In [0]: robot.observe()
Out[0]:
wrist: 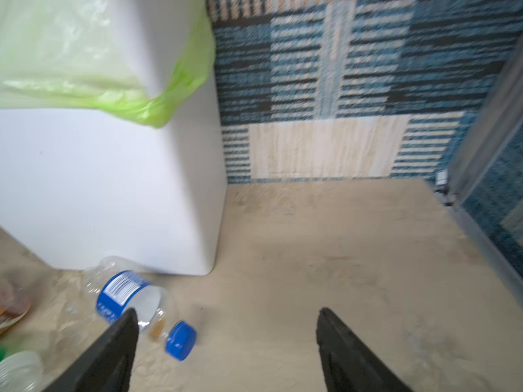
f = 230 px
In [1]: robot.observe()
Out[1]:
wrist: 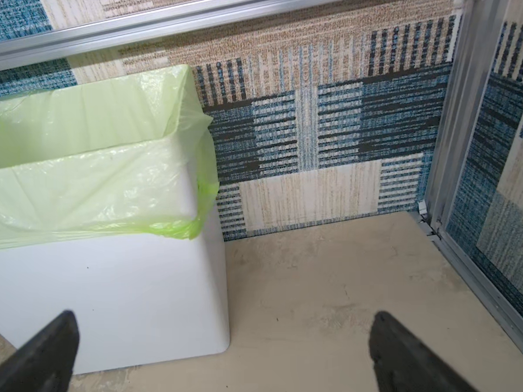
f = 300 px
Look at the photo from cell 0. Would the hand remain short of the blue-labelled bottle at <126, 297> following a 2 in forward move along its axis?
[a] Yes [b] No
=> a
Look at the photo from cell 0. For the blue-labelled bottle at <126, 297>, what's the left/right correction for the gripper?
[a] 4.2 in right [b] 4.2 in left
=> b
